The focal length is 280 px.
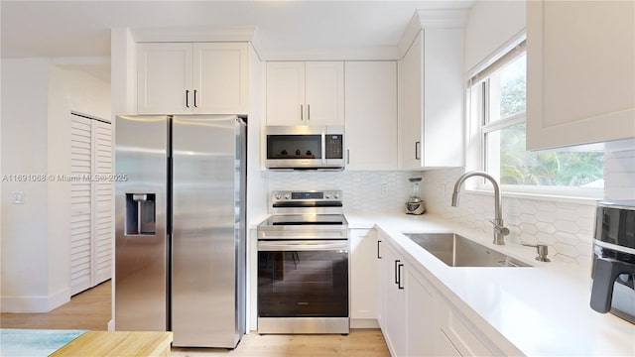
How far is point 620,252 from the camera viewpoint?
27.1 inches

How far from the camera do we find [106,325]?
238cm

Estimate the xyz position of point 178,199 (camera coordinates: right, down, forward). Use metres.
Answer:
(-0.99, 0.15, 2.01)

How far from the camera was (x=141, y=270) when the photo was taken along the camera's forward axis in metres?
2.02

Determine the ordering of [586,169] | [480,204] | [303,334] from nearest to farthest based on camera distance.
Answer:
[586,169] → [480,204] → [303,334]

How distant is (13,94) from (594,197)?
4368mm

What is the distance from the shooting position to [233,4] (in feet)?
6.20

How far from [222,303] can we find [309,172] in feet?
4.59

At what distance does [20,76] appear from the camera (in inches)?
106

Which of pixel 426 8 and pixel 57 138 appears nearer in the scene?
pixel 426 8

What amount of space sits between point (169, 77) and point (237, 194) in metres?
1.13

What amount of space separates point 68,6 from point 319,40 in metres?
1.77

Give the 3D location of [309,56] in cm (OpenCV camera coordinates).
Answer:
(-8, -112, 257)

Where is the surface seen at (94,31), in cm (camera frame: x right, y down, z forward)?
(-174, -115, 220)

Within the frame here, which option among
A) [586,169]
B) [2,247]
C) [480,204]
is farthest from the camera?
[2,247]

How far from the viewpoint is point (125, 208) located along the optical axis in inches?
79.7

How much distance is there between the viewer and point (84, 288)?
10.0 feet

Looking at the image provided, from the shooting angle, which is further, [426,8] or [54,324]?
[54,324]

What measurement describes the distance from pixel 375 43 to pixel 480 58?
93 cm

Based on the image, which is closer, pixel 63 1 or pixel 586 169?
pixel 586 169

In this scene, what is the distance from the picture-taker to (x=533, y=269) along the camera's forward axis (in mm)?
1116

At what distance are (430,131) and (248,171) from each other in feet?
4.62

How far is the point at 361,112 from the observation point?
261 centimetres
